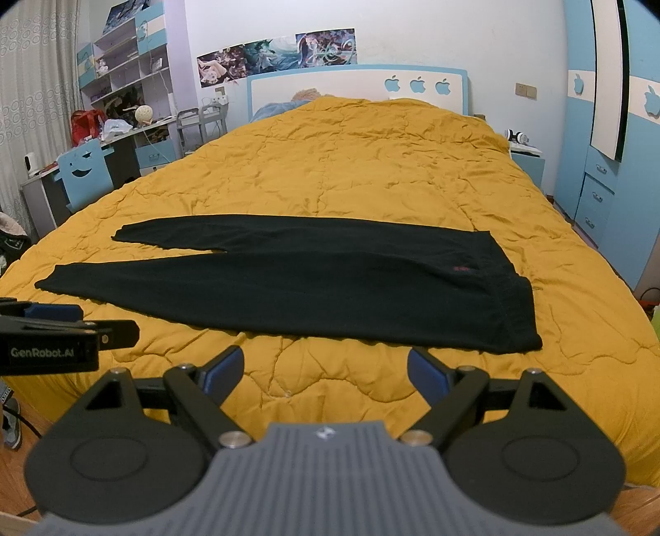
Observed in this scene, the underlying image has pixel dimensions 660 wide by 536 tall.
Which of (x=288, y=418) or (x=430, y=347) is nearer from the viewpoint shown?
(x=288, y=418)

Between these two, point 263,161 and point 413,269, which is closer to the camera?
point 413,269

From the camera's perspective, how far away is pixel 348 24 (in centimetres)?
154.9

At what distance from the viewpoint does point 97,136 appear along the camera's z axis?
1885 millimetres

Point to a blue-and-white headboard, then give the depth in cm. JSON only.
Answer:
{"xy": [359, 89], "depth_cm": 177.4}

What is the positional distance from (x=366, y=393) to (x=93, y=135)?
292.3 centimetres

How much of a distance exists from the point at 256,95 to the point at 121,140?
3.822 ft

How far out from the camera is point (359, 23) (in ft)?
5.008

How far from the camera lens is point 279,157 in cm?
118.3

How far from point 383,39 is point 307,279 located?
78.61 inches

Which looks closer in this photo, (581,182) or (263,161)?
(263,161)

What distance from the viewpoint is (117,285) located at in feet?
1.459

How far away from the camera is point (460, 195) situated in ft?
2.449

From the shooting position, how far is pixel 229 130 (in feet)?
7.073

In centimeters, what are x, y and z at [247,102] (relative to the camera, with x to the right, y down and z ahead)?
(-58.9, -130.8, 197.7)

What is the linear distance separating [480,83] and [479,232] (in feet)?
5.723

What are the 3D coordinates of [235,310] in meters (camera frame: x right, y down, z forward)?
(-0.115, 0.041, 0.376)

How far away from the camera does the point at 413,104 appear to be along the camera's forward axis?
1.499 meters
